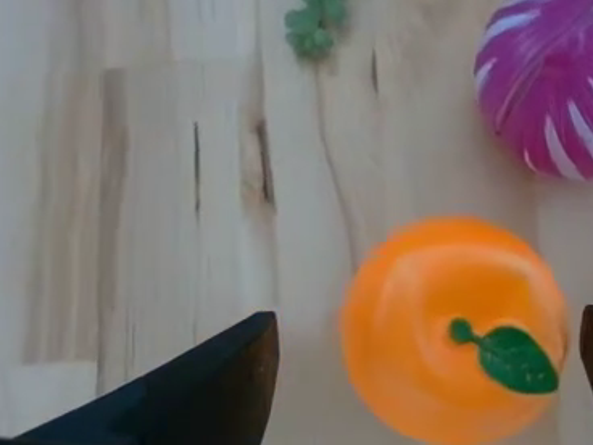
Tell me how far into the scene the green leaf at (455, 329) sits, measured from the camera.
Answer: 0.100 m.
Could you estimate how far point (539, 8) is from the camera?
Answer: 0.115 m.
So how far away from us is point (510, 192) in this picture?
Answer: 0.147 m.
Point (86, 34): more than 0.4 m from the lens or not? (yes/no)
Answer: No.
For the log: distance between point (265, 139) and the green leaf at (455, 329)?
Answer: 0.090 m.
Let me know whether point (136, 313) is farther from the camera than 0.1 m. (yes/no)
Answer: Yes.
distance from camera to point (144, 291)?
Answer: 0.164 m.
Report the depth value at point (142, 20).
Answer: 0.182 m.
